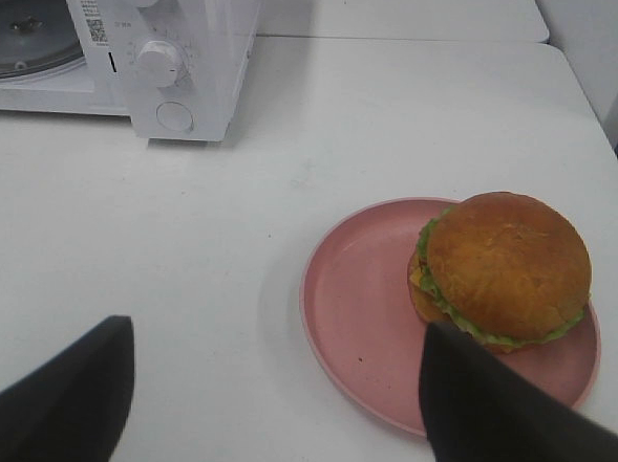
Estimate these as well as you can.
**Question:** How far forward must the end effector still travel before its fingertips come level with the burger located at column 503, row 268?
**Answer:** About 0.150 m.

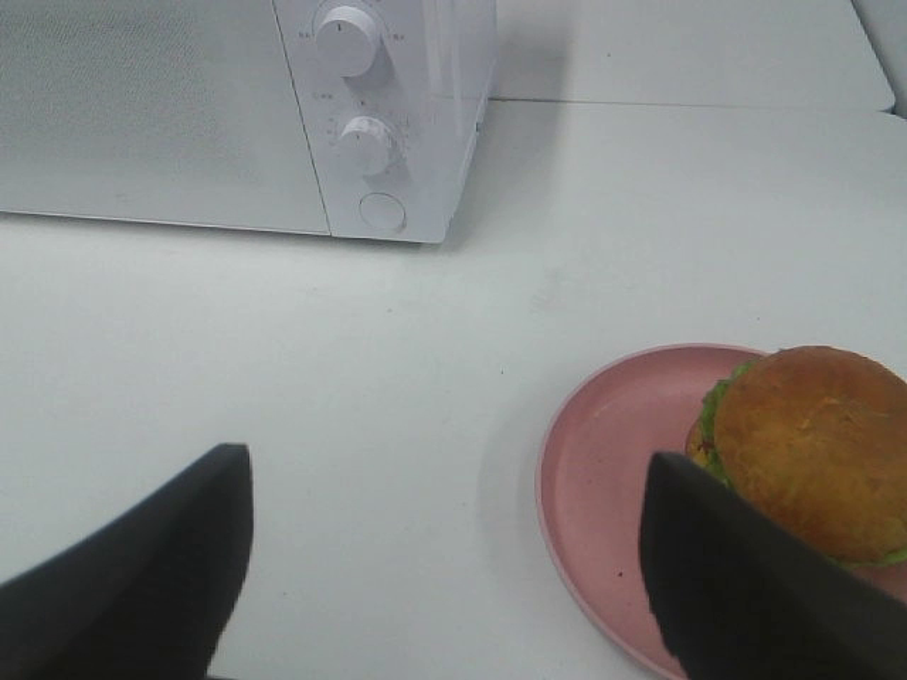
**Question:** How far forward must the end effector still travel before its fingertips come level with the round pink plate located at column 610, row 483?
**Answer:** About 0.244 m.

